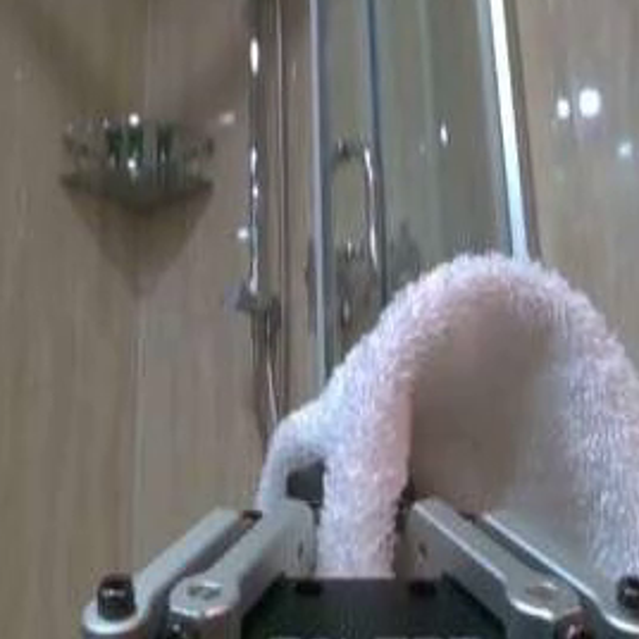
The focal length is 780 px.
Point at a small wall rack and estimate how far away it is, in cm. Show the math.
Position in the image: (137, 156)
Edge pixels: (67, 162), (211, 162)
Apparent size = 211 - 67 = 144 px
Actual size ≈ 29.2 cm
Depth = focal length * actual size / apparent size = 780 * 29.2 / 144 = 158.2 cm
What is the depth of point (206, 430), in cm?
150.4
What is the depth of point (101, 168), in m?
1.59
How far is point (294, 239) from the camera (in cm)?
147.0
